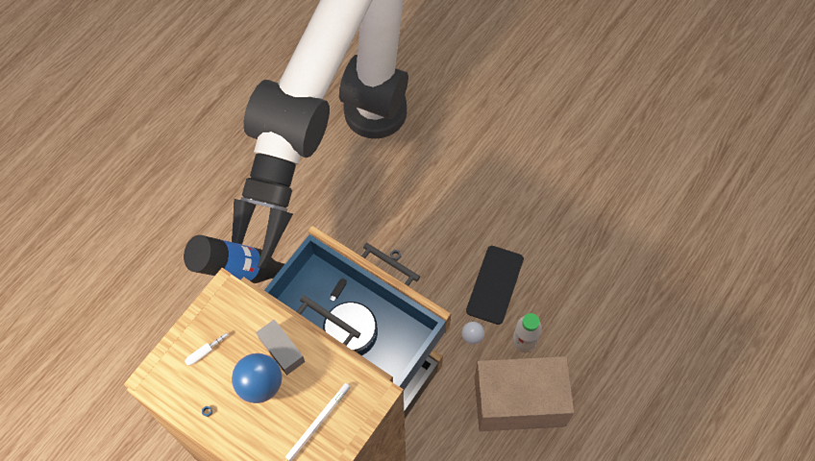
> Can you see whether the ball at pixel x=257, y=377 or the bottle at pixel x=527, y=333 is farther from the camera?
the bottle
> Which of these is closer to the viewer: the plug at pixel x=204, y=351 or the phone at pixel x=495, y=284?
the plug
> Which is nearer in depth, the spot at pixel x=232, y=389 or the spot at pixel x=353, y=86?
the spot at pixel x=232, y=389
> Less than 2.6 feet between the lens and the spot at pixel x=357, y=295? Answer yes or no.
no
